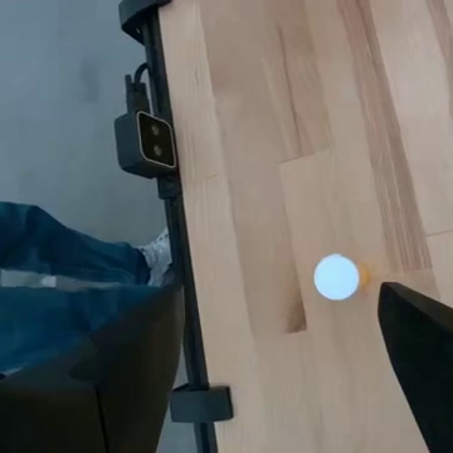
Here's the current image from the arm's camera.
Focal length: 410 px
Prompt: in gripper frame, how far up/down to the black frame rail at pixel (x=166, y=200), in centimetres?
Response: down: 5.0

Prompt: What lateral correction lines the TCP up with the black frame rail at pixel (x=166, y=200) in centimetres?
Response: left: 7.8

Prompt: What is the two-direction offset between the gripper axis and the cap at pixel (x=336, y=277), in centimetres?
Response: right: 4.5 / down: 5.5

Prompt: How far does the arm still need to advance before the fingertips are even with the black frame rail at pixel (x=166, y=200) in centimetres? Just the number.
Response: 25.9

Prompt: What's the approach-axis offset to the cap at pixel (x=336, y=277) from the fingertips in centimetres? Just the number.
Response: 11.7

